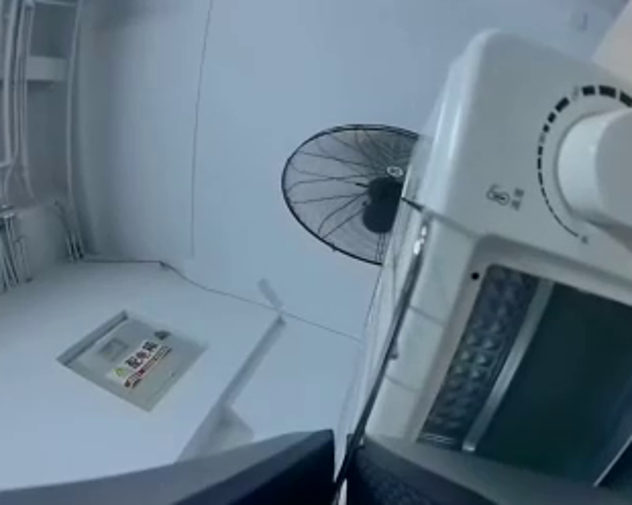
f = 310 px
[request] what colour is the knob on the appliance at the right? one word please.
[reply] white
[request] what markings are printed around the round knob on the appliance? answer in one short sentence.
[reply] there's a curved row of dark dashes around the knob.
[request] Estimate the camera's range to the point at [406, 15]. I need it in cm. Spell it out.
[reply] One hundred seventeen centimetres
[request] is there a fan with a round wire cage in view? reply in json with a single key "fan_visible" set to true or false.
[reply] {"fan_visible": true}
